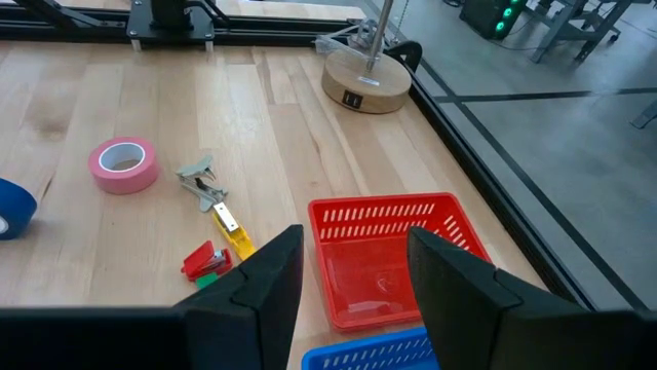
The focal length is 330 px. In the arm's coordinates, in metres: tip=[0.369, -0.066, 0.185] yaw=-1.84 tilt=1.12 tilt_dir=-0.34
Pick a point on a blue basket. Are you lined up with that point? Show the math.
Blue basket: at (400, 349)
Where the gripper would land if it went straight down: (309, 362)
Gap right in the image ≈ 0.072 m
Gap up in the image ≈ 0.018 m
Image right, in the arm's axes = (cos(yaw), sin(yaw)) = (cos(-1.84), sin(-1.84)) = (-0.266, -0.964)
Image up, in the arm's axes = (-sin(yaw), cos(yaw)) = (0.964, -0.266)
Move = gap right × image right + gap up × image up = 0.072 × (-0.266, -0.964) + 0.018 × (0.964, -0.266) = (-0.002, -0.074) m
Goal = tip + move = (0.369, -0.066) + (-0.002, -0.074) = (0.367, -0.140) m
Distance to move = √((-0.002)² + (-0.074)²) = 0.074 m
Lined up (within 0.02 m)? 0.074 ≥ 0.02, so no
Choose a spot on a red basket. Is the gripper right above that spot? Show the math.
Red basket: at (361, 225)
Where the gripper would land if it went straight down: (309, 362)
Gap right in the image ≈ 0.052 m
Gap up in the image ≈ 0.139 m
Image right, in the arm's axes = (cos(yaw), sin(yaw)) = (cos(-1.84), sin(-1.84)) = (-0.266, -0.964)
Image up, in the arm's axes = (-sin(yaw), cos(yaw)) = (0.964, -0.266)
Move = gap right × image right + gap up × image up = 0.052 × (-0.266, -0.964) + 0.139 × (0.964, -0.266) = (0.120, -0.087) m
Goal = tip + move = (0.369, -0.066) + (0.120, -0.087) = (0.489, -0.153) m
Distance to move = √(0.120² + (-0.087)²) = 0.148 m
Lined up (within 0.02 m)? 0.148 ≥ 0.02, so no
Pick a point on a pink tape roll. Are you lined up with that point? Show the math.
Pink tape roll: at (121, 149)
Where the gripper would land if it went straight down: (309, 362)
Gap right in the image ≈ -0.203 m
Gap up in the image ≈ 0.203 m
Image right, in the arm's axes = (cos(yaw), sin(yaw)) = (cos(-1.84), sin(-1.84)) = (-0.266, -0.964)
Image up, in the arm's axes = (-sin(yaw), cos(yaw)) = (0.964, -0.266)
Move = gap right × image right + gap up × image up = -0.203 × (-0.266, -0.964) + 0.203 × (0.964, -0.266) = (0.250, 0.142) m
Goal = tip + move = (0.369, -0.066) + (0.250, 0.142) = (0.619, 0.076) m
Distance to move = √(0.250² + 0.142²) = 0.288 m
Lined up (within 0.02 m)? 0.288 ≥ 0.02, so no
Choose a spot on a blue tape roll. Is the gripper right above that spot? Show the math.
Blue tape roll: at (16, 199)
Where the gripper would land if it went straight down: (309, 362)
Gap right in the image ≈ -0.241 m
Gap up in the image ≈ 0.110 m
Image right, in the arm's axes = (cos(yaw), sin(yaw)) = (cos(-1.84), sin(-1.84)) = (-0.266, -0.964)
Image up, in the arm's axes = (-sin(yaw), cos(yaw)) = (0.964, -0.266)
Move = gap right × image right + gap up × image up = -0.241 × (-0.266, -0.964) + 0.110 × (0.964, -0.266) = (0.170, 0.203) m
Goal = tip + move = (0.369, -0.066) + (0.170, 0.203) = (0.539, 0.137) m
Distance to move = √(0.170² + 0.203²) = 0.265 m
Lined up (within 0.02 m)? 0.265 ≥ 0.02, so no
